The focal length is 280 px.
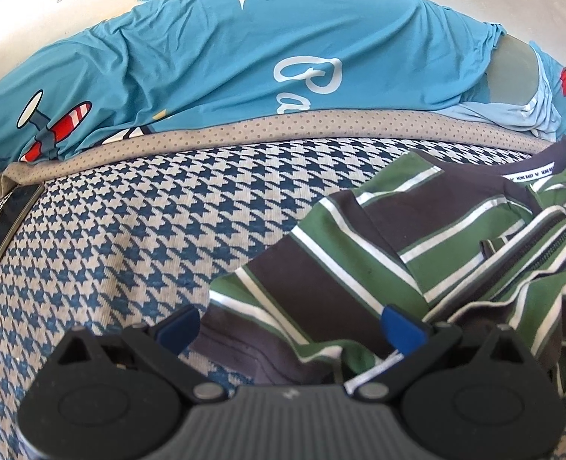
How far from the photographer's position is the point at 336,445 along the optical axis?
0.040 m

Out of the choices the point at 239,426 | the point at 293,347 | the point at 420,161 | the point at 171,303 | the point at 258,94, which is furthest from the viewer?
the point at 258,94

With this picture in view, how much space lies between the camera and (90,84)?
25.6cm

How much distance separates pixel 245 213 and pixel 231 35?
0.206m

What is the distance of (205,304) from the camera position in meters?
0.171

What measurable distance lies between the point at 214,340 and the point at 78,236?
172 mm

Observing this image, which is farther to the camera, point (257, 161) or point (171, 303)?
point (257, 161)

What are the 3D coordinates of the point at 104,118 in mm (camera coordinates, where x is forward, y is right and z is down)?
(278, -225, -141)

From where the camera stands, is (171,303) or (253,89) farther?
(253,89)

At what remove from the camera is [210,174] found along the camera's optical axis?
0.252 meters

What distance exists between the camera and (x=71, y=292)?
0.568 feet

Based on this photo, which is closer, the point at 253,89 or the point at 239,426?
the point at 239,426

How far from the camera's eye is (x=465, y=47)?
0.810ft

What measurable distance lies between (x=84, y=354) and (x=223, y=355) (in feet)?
0.298

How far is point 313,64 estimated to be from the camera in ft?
0.895

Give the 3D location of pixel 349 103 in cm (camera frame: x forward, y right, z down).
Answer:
(28.8, 7.4, -14.4)

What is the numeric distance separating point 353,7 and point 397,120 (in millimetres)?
147

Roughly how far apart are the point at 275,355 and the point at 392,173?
17.0cm

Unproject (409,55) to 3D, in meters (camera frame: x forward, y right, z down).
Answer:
(0.262, 0.149, -0.211)

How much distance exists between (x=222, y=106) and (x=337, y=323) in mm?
254

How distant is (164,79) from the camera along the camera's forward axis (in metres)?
0.266

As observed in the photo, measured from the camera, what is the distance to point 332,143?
0.920ft

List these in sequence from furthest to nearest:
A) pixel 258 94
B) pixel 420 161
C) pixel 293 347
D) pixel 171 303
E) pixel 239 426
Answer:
1. pixel 258 94
2. pixel 420 161
3. pixel 171 303
4. pixel 293 347
5. pixel 239 426
